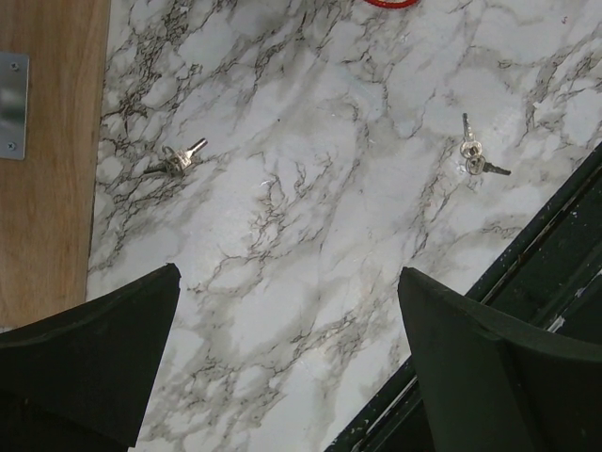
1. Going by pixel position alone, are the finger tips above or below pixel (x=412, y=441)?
The finger tips appear above pixel (x=412, y=441) in the camera image.
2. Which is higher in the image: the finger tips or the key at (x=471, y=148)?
The key at (x=471, y=148) is higher in the image.
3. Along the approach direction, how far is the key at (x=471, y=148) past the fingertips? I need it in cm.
About 21 cm along the axis.
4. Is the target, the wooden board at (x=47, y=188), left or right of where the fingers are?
From what I can see, left.
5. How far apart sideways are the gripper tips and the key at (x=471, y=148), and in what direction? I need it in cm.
Just about 17 cm right.
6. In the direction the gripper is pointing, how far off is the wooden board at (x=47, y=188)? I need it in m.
Approx. 0.18 m.
